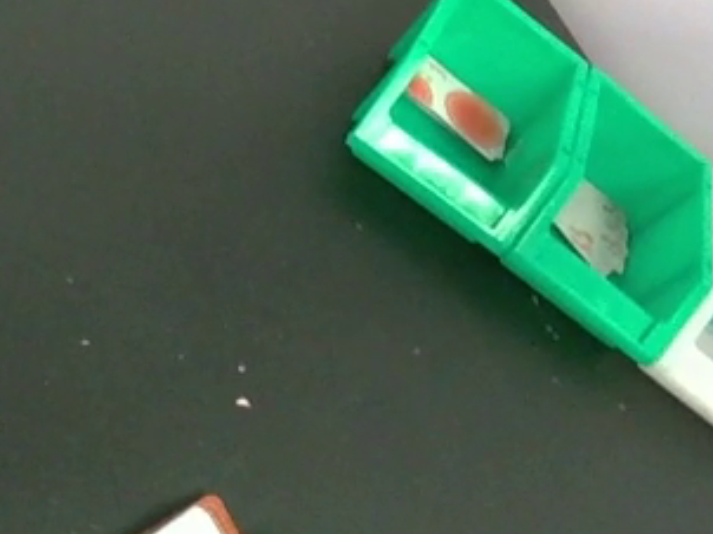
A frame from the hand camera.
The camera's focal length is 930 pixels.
How far does the pale card at (591, 225) lie from the point of view of this shot? Answer in cm. Round it.
~68 cm
How far does the red blot at (459, 109) lie from the point of view of this shot? Answer in cm. Round it.
~66 cm
How far does pixel (541, 443) lie from the point of view of this shot? Answer in cm. Round it.
~54 cm
